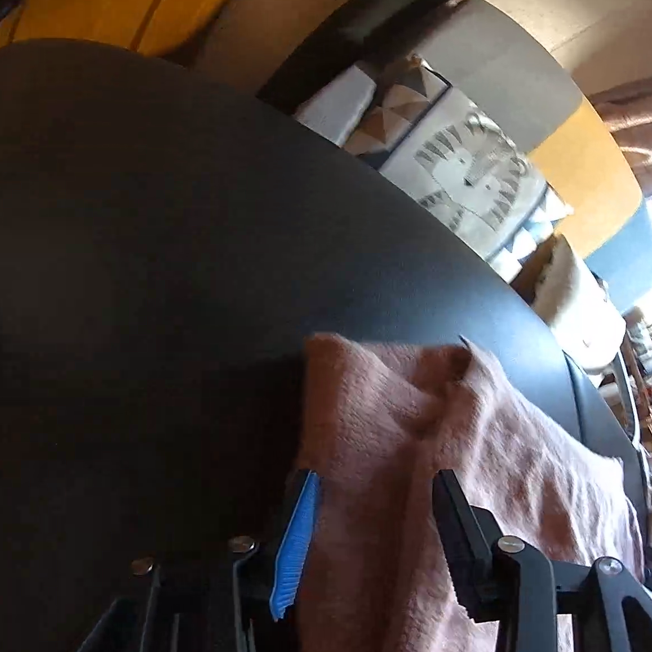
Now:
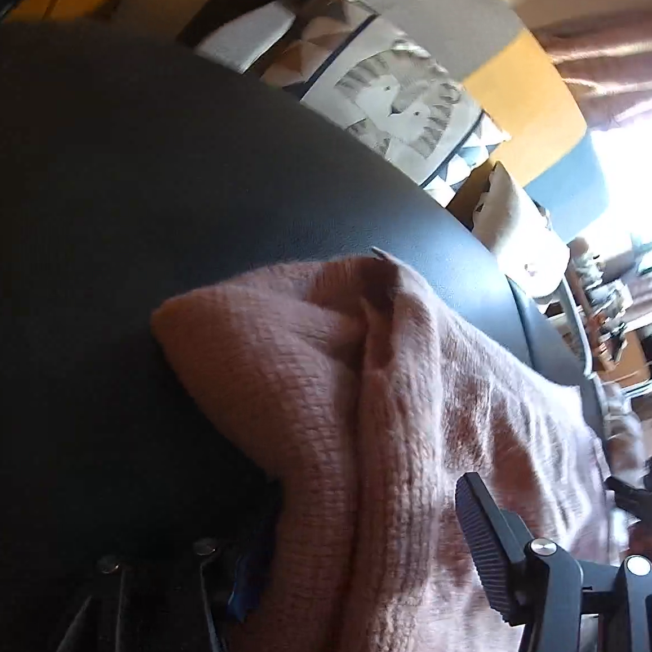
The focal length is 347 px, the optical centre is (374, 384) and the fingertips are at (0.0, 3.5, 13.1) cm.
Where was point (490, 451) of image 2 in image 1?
[537, 510]
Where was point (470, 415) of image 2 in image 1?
[525, 479]
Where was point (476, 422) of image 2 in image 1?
[529, 485]
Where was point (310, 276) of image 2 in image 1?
[412, 359]
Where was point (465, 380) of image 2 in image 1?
[524, 450]
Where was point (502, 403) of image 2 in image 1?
[551, 471]
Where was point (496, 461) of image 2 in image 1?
[541, 519]
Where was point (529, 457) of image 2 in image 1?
[569, 518]
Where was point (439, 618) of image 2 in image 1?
[484, 638]
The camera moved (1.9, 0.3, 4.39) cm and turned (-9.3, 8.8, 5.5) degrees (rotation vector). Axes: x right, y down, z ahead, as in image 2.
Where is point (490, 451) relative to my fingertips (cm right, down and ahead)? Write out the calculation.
In image 1: (537, 510)
Lens distortion: too large to triangulate
Depth ≈ 17.9 cm
Right of the camera ≈ 6.3 cm
Down from the camera ≈ 3.6 cm
Offset = (right, down, depth) - fingertips = (6.3, 3.6, 17.9) - (0.0, 3.5, 13.1) = (6.3, 0.1, 4.8) cm
Would the fingertips close on that exact spot? no
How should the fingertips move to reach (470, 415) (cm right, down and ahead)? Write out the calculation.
In image 1: (525, 479)
Lens distortion: too large to triangulate
Depth ≈ 17.1 cm
Right of the camera ≈ 4.9 cm
Down from the camera ≈ 1.6 cm
Offset = (right, down, depth) - fingertips = (4.9, 1.6, 17.1) - (0.0, 3.5, 13.1) = (4.9, -1.9, 4.0) cm
Would the fingertips close on that exact spot? no
